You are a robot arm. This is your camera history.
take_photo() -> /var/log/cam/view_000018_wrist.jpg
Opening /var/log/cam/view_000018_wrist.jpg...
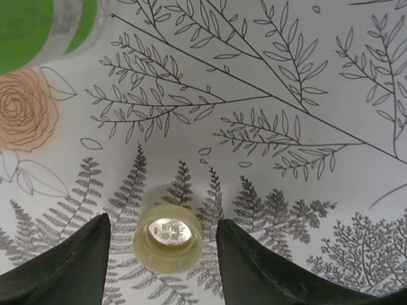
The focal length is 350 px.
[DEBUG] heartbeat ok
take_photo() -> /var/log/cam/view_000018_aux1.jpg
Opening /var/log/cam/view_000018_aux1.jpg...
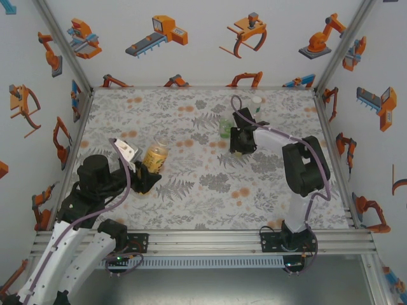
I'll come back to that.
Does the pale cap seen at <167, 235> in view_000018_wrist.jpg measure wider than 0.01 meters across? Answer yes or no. yes
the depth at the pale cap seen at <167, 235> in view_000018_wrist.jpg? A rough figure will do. around 0.16 meters
